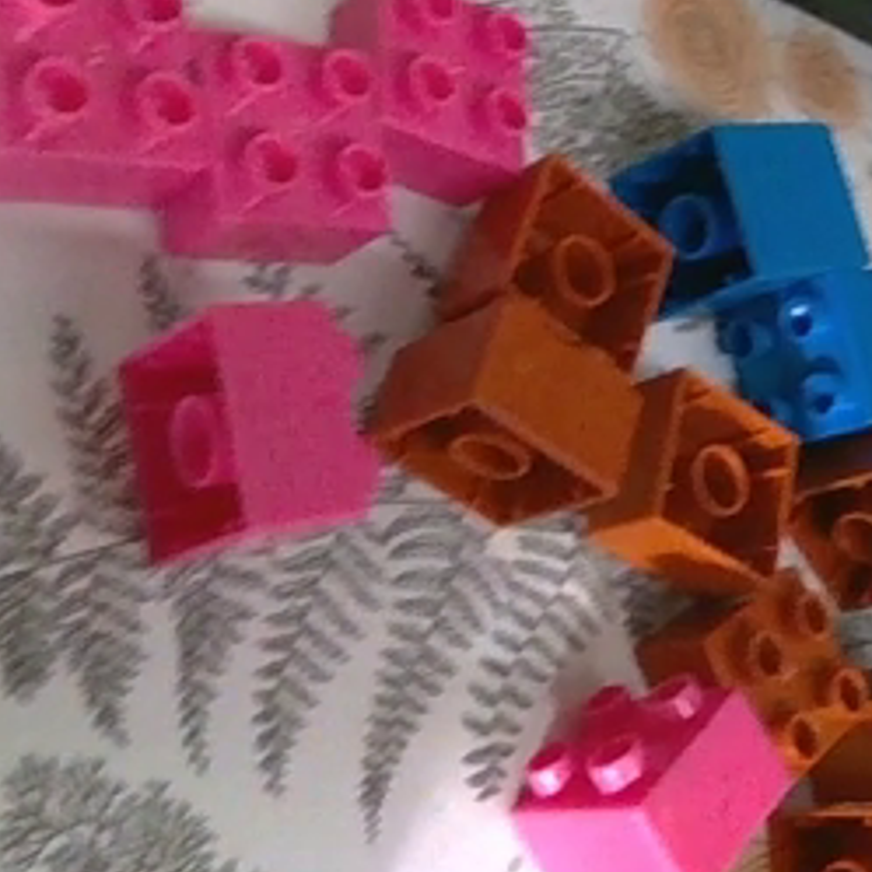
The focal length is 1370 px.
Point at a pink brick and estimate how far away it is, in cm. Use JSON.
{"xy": [453, 57], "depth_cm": 24.0}
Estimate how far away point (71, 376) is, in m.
0.200
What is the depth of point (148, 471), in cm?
19.9
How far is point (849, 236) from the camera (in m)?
0.281
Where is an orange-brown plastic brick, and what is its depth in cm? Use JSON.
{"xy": [555, 236], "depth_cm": 25.2}
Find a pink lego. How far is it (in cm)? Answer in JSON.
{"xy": [639, 810], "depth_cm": 20.4}
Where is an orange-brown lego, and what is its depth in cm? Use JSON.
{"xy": [513, 418], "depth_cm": 20.9}
